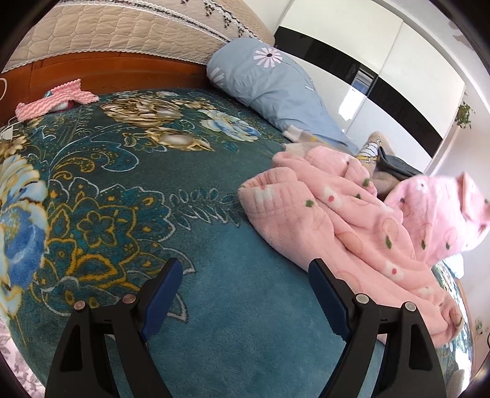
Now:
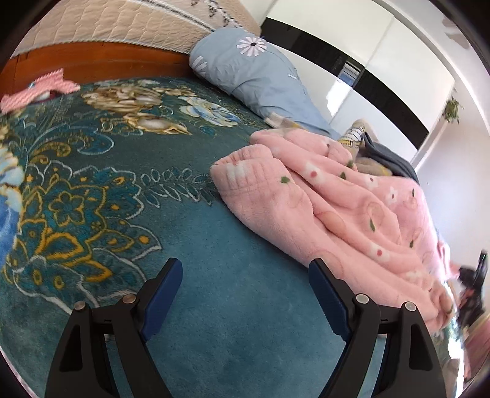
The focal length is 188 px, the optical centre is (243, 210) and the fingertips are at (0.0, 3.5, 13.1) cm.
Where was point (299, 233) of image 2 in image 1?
[322, 254]
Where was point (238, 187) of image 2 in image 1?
[265, 210]
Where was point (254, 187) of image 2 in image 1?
[280, 210]
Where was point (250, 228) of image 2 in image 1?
[276, 250]
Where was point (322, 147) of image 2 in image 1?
[341, 165]
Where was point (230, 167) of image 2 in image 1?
[258, 191]
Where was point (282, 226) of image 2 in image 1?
[307, 249]
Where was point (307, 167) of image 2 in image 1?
[325, 192]
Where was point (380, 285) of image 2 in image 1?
[393, 301]
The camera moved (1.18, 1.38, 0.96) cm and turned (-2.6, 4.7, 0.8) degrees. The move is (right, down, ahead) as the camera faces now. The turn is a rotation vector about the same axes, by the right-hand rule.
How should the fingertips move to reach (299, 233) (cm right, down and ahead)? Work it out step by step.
Same point in image 1: (322, 254)
Lens distortion: too large to triangulate
Depth by eye ≈ 15.9 cm
Right of the camera ≈ 4.9 cm
Down from the camera ≈ 2.0 cm
Offset = (right, down, depth) − fingertips = (4.9, 2.0, 15.9) − (0.0, 3.5, 13.1) = (4.9, -1.5, 2.8) cm
Between the fingers? no
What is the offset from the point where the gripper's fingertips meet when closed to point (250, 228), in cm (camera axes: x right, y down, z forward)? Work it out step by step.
Same point in image 1: (276, 250)
Lens distortion: small
Corrected for the turn = (276, 250) rotated by (2.6, -4.7, -0.8) degrees = (261, 240)
Parallax in y = 240 − 228 = 12 px
Pixels from centre = 240 − 210 = 30 px
Depth = (focal length × move down − pixels from centre × move ahead) ÷ parallax = (188 × 1.38 − 30 × 0.96) ÷ 12 = (259.44 − 28.8) ÷ 12 = 230.64 ÷ 12 = 19.2 cm
Right of the camera = (x − centre x) × depth ÷ focal length = (250 − 243) × 19.2 ÷ 188 = 0.7 cm
Down from the camera = (y − centre y) × depth ÷ focal length = (228 − 210) × 19.2 ÷ 188 = 1.8 cm
Offset = (right, down, depth) − fingertips = (0.7, 1.8, 19.2) − (0.0, 3.5, 13.1) = (0.7, -1.7, 6.1) cm
Between the fingers? no
